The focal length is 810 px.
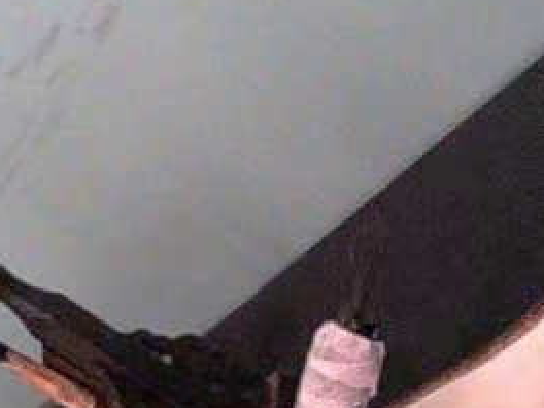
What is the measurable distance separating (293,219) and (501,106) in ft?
0.429

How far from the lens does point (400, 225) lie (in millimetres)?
406

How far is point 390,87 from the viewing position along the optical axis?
41.9 centimetres

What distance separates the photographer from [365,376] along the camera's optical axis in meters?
0.160

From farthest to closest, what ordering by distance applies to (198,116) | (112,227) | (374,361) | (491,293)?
(112,227) > (198,116) > (491,293) > (374,361)

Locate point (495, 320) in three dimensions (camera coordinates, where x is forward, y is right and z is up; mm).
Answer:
(314, 87, -46)

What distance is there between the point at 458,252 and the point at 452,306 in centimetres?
2.9

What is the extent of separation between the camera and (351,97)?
0.422m

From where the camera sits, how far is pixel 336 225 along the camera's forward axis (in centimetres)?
46.5

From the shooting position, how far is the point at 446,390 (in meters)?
0.306

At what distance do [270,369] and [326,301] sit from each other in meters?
0.047

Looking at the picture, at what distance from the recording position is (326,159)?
44.2cm

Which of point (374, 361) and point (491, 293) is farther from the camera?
point (491, 293)

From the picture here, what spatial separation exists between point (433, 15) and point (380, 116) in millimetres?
57

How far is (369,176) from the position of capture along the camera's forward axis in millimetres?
447

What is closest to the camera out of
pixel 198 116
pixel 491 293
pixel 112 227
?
pixel 491 293

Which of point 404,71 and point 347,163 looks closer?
point 404,71

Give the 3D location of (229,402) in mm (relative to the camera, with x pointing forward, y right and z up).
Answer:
(333, -18, -83)

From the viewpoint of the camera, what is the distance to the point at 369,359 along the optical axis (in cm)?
16.0

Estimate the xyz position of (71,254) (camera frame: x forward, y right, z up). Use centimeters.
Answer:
(48.2, -12.0, -3.1)

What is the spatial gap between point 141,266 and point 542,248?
250 mm

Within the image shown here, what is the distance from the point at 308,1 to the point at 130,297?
21.3cm

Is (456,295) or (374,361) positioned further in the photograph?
(456,295)
